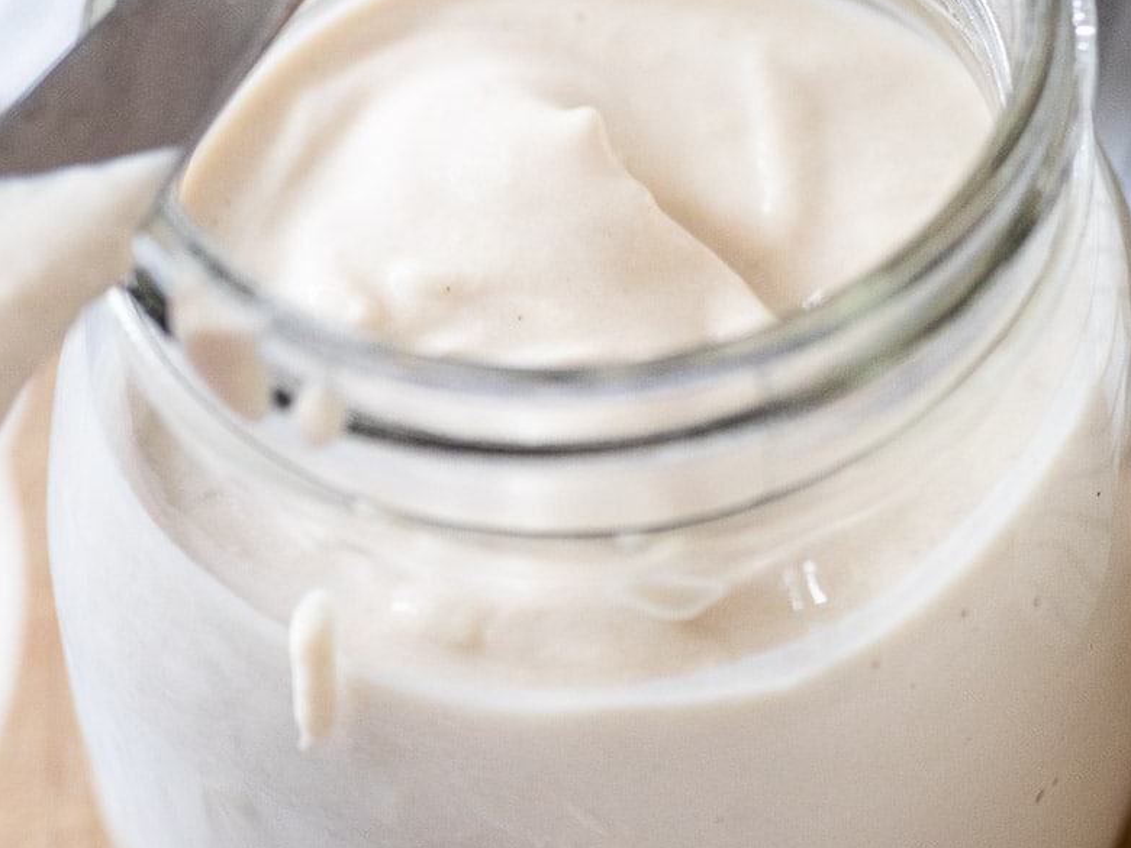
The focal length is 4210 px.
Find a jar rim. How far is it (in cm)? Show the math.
Location: (789, 341)
Endpoints: (155, 215), (1086, 90)
Span in the image = √((1086 - 155)² + (215 - 90)²) = 939 px
True span ≈ 6.7 cm
Distance = focal length × true span / span in the image = 4210 × 6.7 / 939 = 30.0 cm
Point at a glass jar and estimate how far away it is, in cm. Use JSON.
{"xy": [645, 553], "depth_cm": 30.7}
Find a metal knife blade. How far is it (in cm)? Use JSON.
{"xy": [181, 25], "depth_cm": 30.0}
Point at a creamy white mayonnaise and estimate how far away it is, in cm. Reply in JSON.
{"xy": [576, 680], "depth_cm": 31.2}
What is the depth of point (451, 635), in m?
0.313
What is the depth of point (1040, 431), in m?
0.324
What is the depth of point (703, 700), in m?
0.311
